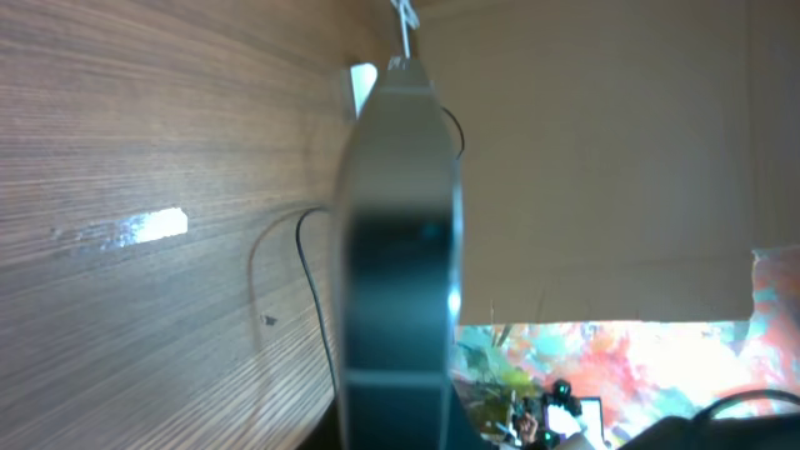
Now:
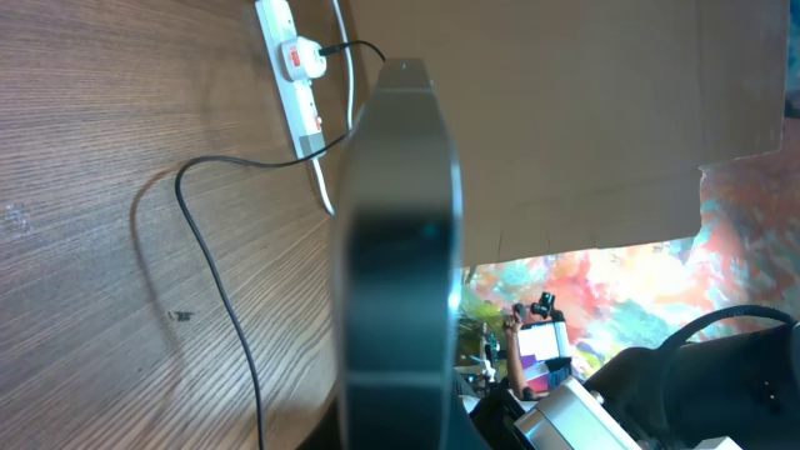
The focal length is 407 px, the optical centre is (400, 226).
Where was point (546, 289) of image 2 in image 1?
[582, 363]
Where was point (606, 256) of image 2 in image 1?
[649, 336]
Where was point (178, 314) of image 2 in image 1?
[266, 318]
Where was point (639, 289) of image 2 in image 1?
[684, 376]
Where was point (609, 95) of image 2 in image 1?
[658, 172]
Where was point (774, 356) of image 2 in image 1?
moved
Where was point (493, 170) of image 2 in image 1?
[539, 232]
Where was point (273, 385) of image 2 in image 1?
[326, 400]
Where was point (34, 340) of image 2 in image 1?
[176, 315]
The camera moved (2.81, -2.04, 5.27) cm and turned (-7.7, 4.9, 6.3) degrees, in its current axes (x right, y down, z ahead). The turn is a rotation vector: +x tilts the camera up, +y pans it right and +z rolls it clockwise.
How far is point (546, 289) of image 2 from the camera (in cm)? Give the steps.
In image 1: (582, 363)
Lens distortion: small
Corrected for the turn = (582, 363) rotated by (7.7, -4.9, -6.3) degrees = (547, 284)
Shift in y = 284 - 289 = -5 px, too small to triangulate
Depth ~ 242.7 cm
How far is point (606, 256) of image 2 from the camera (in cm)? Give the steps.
In image 1: (649, 336)
Lens distortion: small
Corrected for the turn = (649, 336) rotated by (7.7, -4.9, -6.3) degrees = (606, 251)
Shift in y = 251 - 256 = -5 px, too small to triangulate
Depth ~ 230.9 cm
